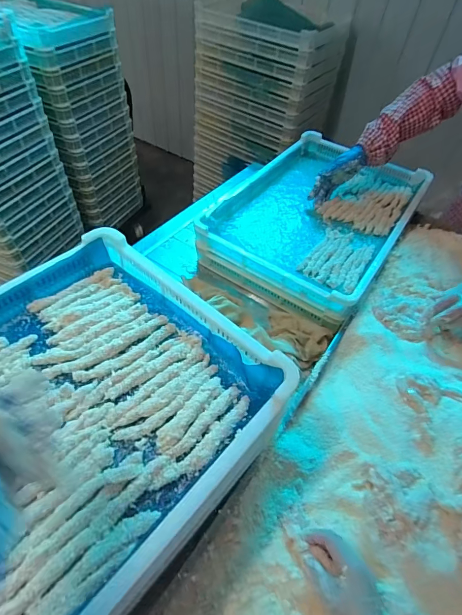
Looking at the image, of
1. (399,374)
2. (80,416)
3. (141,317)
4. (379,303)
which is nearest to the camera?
(80,416)

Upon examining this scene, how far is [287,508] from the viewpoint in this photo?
1.585 ft

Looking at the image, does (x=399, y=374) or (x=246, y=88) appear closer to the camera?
(x=399, y=374)

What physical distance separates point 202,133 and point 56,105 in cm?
84.7

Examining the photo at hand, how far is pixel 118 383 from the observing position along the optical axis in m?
0.438

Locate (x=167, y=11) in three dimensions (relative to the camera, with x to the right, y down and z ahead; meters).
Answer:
(-0.405, -1.883, 2.241)

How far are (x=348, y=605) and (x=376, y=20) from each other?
86.87 inches

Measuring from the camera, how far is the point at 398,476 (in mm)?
499

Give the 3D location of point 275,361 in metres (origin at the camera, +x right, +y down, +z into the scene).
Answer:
(0.053, 0.065, 0.426)

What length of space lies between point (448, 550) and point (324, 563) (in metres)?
0.166

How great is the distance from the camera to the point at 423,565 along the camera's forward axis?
0.437 m

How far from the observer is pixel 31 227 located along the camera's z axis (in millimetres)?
1406

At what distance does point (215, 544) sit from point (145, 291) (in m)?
0.359

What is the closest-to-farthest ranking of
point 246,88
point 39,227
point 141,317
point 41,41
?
point 141,317, point 41,41, point 39,227, point 246,88

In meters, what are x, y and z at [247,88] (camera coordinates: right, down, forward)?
(0.078, -1.069, 1.722)

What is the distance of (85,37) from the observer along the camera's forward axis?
1.352 metres

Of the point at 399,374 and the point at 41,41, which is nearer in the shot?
the point at 399,374

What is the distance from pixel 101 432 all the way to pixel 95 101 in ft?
5.141

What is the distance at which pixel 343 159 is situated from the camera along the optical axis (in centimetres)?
86.3

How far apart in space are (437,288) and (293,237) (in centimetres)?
33.1

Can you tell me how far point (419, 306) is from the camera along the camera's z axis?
27.52 inches

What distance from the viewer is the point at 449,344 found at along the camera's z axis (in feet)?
2.221

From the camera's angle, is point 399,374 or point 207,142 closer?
point 399,374
